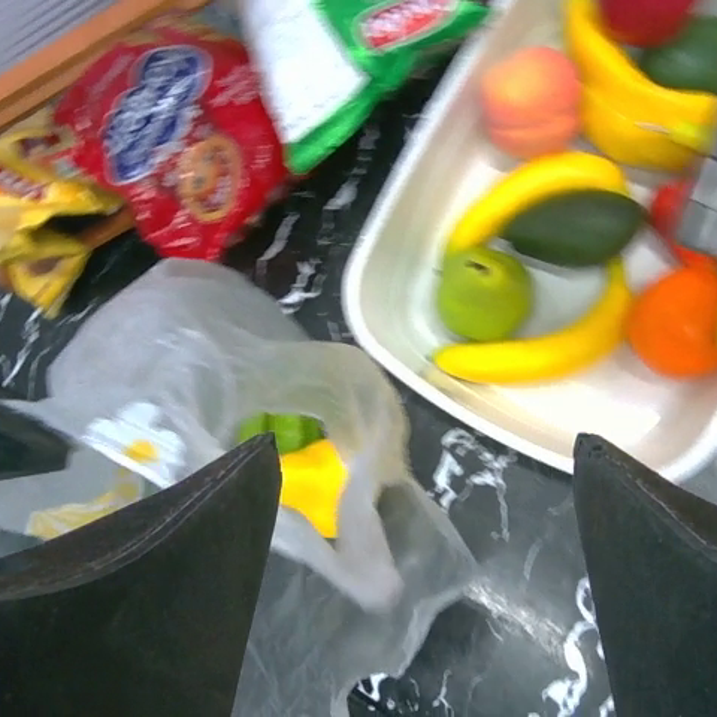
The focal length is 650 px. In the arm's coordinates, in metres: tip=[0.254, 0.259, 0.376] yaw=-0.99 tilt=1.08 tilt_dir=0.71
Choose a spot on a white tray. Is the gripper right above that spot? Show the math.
White tray: pixel (666, 418)
Going straight down, the gripper lands at: (537, 476)
Offset right in the picture ≈ 0.096 m
Offset up in the picture ≈ 0.039 m
Picture right, in the arm's axes = (cos(yaw), sin(yaw)) = (cos(-0.99), sin(-0.99)) = (0.549, -0.836)
Picture up, in the arm's axes = (-sin(yaw), cos(yaw)) = (0.836, 0.549)
Move = offset right × picture right + offset up × picture up = 0.096 × (0.549, -0.836) + 0.039 × (0.836, 0.549) = (0.085, -0.059) m
Goal = tip + move = (0.254, 0.259) + (0.085, -0.059) = (0.339, 0.200) m
Distance to move = √(0.085² + (-0.059)²) = 0.103 m
Lined up (within 0.02 m)? 0.103 ≥ 0.02, so no
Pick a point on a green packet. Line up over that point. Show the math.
Green packet: pixel (336, 48)
Going straight down, the gripper lands at: (537, 476)
Offset right in the picture ≈ -0.119 m
Offset up in the picture ≈ 0.297 m
Picture right, in the arm's axes = (cos(yaw), sin(yaw)) = (cos(-0.99), sin(-0.99)) = (0.549, -0.836)
Picture up, in the arm's axes = (-sin(yaw), cos(yaw)) = (0.836, 0.549)
Move = offset right × picture right + offset up × picture up = -0.119 × (0.549, -0.836) + 0.297 × (0.836, 0.549) = (0.183, 0.263) m
Goal = tip + move = (0.254, 0.259) + (0.183, 0.263) = (0.437, 0.522) m
Distance to move = √(0.183² + 0.263²) = 0.320 m
Lined up before the move (within 0.02 m)? 0.320 ≥ 0.02, so no
